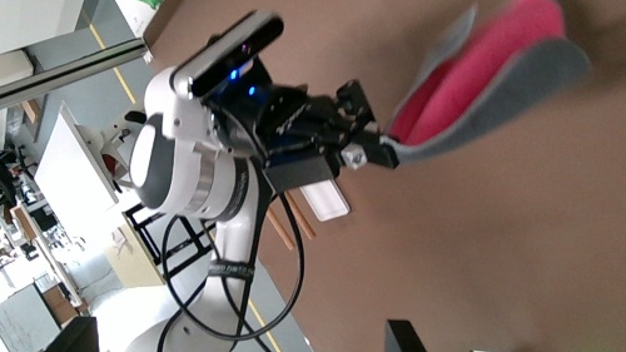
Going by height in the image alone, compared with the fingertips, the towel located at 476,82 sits higher.
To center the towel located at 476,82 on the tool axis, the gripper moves 223 mm right and 93 mm up.
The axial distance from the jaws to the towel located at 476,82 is 357 mm.
